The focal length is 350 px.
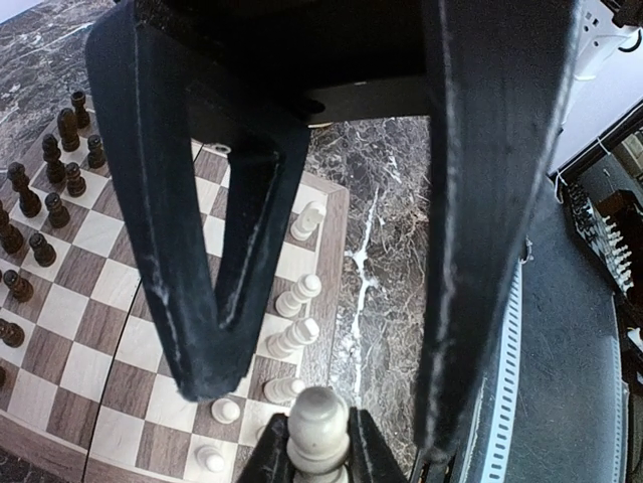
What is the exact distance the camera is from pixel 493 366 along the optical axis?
325 millimetres

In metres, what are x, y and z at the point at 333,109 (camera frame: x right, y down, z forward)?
(0.006, -0.037, 0.091)

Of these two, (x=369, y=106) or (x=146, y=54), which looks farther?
(x=369, y=106)

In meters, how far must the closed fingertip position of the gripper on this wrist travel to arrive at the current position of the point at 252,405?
0.128

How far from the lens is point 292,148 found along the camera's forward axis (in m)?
0.096

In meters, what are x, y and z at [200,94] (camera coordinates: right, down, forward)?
(-0.022, -0.029, 0.061)

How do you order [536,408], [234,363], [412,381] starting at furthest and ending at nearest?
[536,408], [412,381], [234,363]

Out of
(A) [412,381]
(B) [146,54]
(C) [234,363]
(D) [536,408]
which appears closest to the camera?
(B) [146,54]

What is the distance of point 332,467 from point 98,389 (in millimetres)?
170

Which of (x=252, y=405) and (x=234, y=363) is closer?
(x=234, y=363)

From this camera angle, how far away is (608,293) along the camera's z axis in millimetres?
550

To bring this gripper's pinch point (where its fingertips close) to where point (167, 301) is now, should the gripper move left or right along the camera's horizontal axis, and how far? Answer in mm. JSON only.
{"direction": "left", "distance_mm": 27}

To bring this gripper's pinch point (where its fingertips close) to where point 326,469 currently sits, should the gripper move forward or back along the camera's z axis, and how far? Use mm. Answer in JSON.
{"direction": "back", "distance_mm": 25}

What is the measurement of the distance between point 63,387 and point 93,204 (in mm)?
131

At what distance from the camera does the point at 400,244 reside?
0.356 metres

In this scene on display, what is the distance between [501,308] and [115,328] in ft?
0.714

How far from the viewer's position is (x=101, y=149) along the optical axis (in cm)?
22.6

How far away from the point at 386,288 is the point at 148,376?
0.728 ft

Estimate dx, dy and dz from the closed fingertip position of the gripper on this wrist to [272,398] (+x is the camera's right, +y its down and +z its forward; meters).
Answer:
(-0.028, 0.045, 0.112)

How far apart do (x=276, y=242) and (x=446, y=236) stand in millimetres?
57

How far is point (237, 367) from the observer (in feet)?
0.235

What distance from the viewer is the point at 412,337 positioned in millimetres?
307

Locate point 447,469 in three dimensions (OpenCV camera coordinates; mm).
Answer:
(124, 209, 255)

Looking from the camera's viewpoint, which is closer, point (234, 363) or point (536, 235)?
point (234, 363)

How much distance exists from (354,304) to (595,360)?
474mm

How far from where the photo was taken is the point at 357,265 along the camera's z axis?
32.0 centimetres

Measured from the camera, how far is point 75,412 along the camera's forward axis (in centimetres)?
15.4
